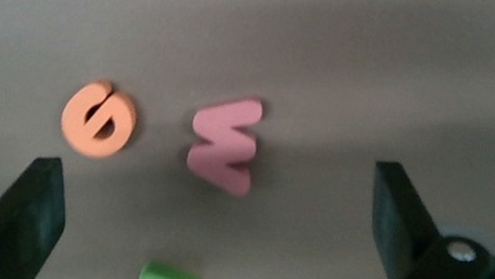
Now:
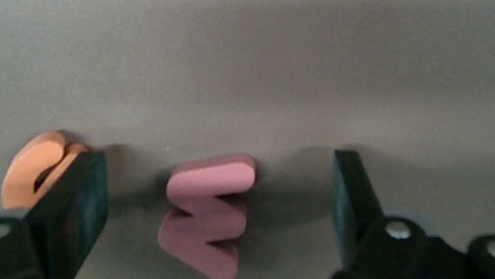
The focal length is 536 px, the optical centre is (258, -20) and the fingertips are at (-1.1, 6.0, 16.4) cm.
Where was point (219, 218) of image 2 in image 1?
[235, 146]
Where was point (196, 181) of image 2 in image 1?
[216, 117]
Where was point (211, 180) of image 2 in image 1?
[228, 115]
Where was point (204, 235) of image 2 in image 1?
[223, 159]
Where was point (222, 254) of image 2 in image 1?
[238, 174]
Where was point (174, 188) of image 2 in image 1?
[199, 122]
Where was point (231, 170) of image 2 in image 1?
[244, 107]
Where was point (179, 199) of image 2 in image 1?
[203, 131]
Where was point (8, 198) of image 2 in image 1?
[66, 126]
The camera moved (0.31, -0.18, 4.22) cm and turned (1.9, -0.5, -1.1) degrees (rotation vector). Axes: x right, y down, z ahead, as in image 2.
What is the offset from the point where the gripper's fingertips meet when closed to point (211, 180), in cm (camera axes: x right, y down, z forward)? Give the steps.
In image 1: (228, 115)
Lens distortion: small
Corrected for the turn = (228, 115) rotated by (-1.9, 0.5, 1.1) degrees = (230, 133)
Shift in y = 133 - 180 = -47 px
Pixels from centre = 133 - (-20) = 153 px
Depth = (focal length * move down - pixels from centre * move ahead) / shift = (536 * (-0.18) - 153 * 4.22) / (-47) = (-96.48 - 645.66) / (-47) = -742.14 / (-47) = 15.8 cm
Right of the camera = (x - centre x) * depth / focal length = (211 - 258) * 15.8 / 536 = -1.4 cm
Down from the camera = (y - centre y) * depth / focal length = (180 - (-20)) * 15.8 / 536 = 5.9 cm
Offset = (right, down, depth) - fingertips = (-1.4, 5.9, 15.8) - (-1.1, 6.0, 16.4) = (-0.3, -0.1, -0.6) cm
Between the fingers? yes
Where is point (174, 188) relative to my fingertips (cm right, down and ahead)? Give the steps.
In image 1: (199, 122)
Lens distortion: small
Corrected for the turn = (199, 122) rotated by (-1.9, 0.5, 1.1) degrees = (200, 140)
Shift in y = 140 - 188 = -48 px
Pixels from centre = 140 - (-20) = 160 px
Depth = (focal length * move down - pixels from centre * move ahead) / shift = (536 * (-0.18) - 160 * 4.22) / (-48) = (-96.48 - 675.2) / (-48) = -771.68 / (-48) = 16.1 cm
Right of the camera = (x - centre x) * depth / focal length = (174 - 258) * 16.1 / 536 = -2.5 cm
Down from the camera = (y - centre y) * depth / focal length = (188 - (-20)) * 16.1 / 536 = 6.2 cm
Offset = (right, down, depth) - fingertips = (-2.5, 6.2, 16.1) - (-1.1, 6.0, 16.4) = (-1.4, 0.2, -0.3) cm
Between the fingers? yes
